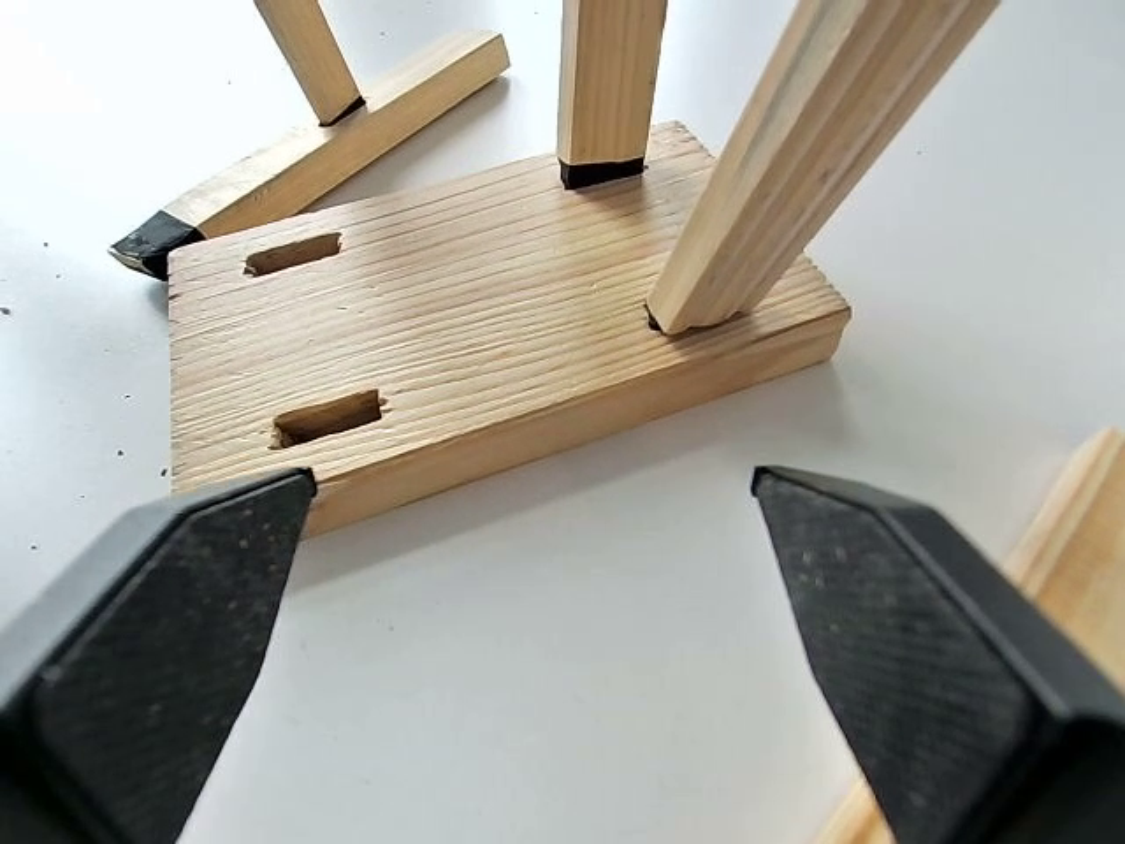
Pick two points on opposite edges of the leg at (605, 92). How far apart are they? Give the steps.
True size ≈ 3.5 cm
Endpoints: (561, 91), (653, 95)
Size in pixels = √((653 - 561)² + (95 - 91)²) = 92 px
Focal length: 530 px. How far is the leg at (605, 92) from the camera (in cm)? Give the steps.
Distance from the camera = focal length · true size / size in pixels = 530 · 3.5 / 92 = 20.2 cm
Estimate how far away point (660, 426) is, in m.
0.193
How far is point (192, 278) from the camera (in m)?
0.213
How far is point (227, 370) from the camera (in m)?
0.187
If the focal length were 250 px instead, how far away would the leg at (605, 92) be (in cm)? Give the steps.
Distance from the camera = focal length · true size / size in pixels = 250 · 3.5 / 92 = 9.5 cm
